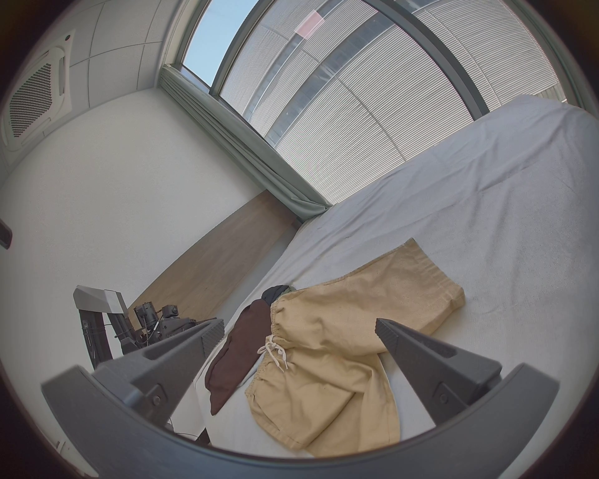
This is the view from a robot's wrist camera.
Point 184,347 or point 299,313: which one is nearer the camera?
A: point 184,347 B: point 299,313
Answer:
A
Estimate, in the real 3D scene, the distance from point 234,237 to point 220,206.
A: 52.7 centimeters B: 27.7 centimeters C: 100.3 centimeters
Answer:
B
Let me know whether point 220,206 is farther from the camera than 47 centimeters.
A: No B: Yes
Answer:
B
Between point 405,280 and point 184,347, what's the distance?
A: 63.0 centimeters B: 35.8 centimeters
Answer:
B
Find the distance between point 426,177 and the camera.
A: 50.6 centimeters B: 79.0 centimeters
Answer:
A
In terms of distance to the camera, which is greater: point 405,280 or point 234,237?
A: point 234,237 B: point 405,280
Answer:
A
